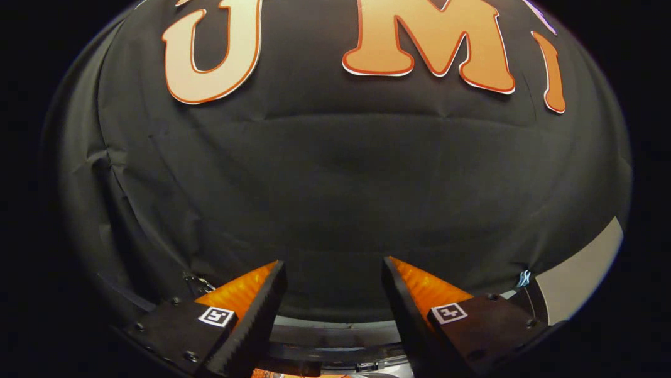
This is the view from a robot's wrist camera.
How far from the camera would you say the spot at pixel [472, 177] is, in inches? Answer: Roughly 14.8 inches.
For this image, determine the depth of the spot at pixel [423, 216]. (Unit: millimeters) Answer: The spot at pixel [423, 216] sits about 438 millimeters away.
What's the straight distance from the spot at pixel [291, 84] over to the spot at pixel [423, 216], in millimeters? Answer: ~414 millimeters
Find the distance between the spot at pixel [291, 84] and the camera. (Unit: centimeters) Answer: Looks like 30.7 centimeters.
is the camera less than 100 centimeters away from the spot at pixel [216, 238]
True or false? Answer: true
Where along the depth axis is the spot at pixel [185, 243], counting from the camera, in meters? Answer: The depth is 0.577 meters.
